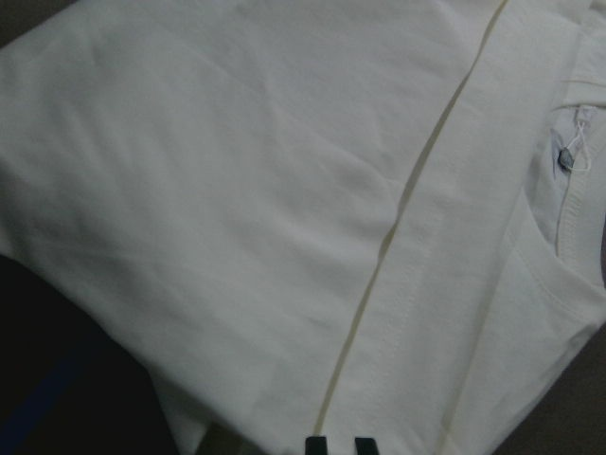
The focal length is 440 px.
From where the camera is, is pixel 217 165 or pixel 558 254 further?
pixel 558 254

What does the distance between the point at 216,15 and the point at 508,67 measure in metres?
0.199

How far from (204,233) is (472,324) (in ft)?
0.443

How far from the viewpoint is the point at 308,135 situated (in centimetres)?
23.9

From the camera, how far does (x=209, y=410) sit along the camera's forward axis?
0.528ft

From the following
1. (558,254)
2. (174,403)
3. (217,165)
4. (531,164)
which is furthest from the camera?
(531,164)

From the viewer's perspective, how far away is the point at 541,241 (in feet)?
0.803

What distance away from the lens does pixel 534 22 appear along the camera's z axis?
13.23 inches

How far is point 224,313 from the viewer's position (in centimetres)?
17.7

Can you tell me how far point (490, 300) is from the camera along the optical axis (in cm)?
22.1

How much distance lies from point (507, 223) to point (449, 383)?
0.100 metres

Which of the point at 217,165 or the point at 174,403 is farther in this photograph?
the point at 217,165

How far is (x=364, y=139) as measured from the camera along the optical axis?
247 mm

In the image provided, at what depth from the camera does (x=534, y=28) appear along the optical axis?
332mm

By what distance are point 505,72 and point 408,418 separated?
0.238 meters

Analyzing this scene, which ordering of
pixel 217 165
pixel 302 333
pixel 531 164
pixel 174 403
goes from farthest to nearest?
pixel 531 164, pixel 217 165, pixel 302 333, pixel 174 403

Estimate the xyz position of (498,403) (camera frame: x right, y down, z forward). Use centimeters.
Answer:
(8.9, 8.1, 19.9)

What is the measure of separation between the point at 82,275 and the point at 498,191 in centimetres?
21.9

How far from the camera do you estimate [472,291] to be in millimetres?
221

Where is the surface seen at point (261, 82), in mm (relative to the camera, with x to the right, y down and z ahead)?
(-24, -80, 245)

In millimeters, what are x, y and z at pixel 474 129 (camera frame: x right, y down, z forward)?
(105, -60, 270)

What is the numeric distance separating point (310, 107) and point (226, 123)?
50 millimetres
